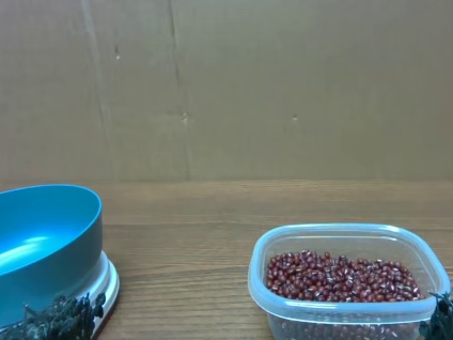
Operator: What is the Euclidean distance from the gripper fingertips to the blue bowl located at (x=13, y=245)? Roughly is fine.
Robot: The blue bowl located at (x=13, y=245) is 0.39 meters away.
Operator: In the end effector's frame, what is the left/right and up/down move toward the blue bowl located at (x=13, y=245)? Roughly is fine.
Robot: To line the gripper up with the blue bowl located at (x=13, y=245) in its own frame, it should move 0.27 meters to the left and 0.14 meters down.
